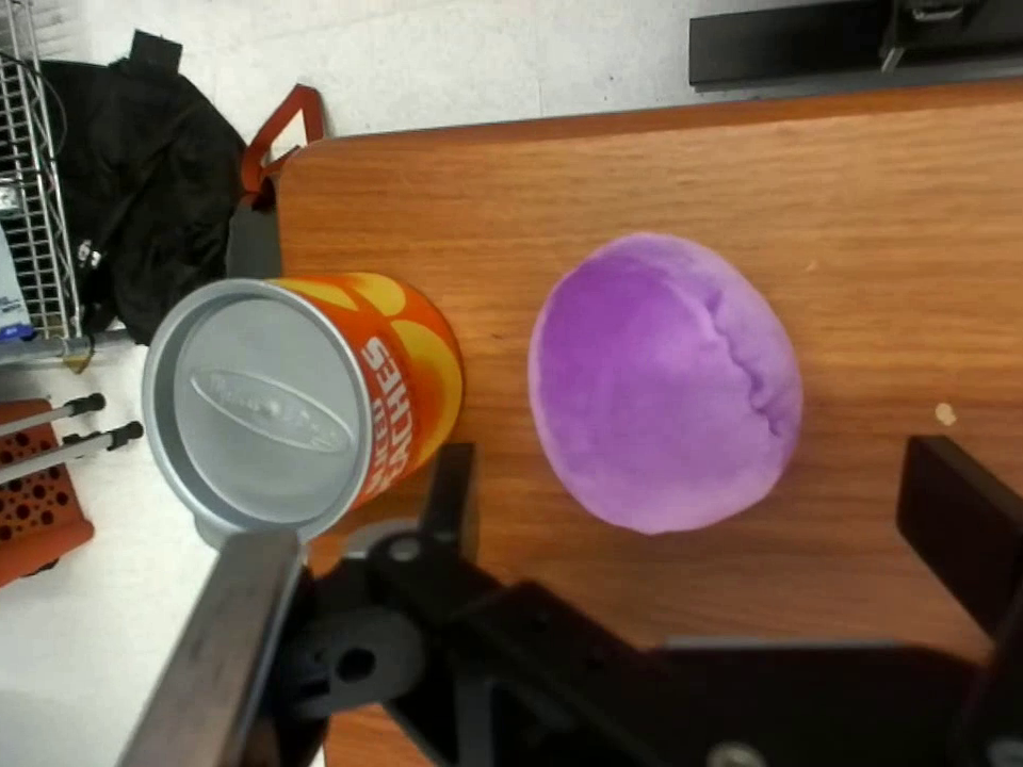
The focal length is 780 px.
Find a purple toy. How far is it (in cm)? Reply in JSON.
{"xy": [664, 371], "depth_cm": 15.7}
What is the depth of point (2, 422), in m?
1.13
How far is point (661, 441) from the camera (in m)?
0.16
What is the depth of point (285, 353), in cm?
19.0
